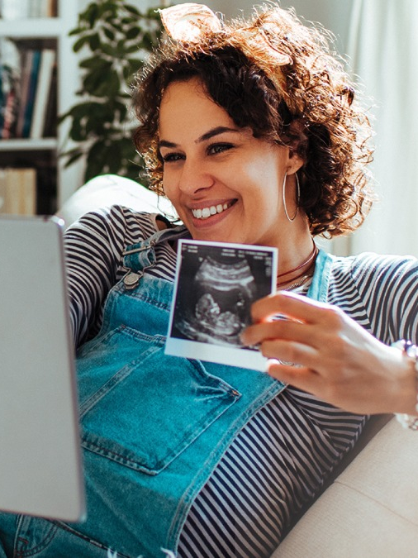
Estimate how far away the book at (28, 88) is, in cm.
339.6
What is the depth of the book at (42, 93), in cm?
340.0
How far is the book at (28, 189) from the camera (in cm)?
345.1
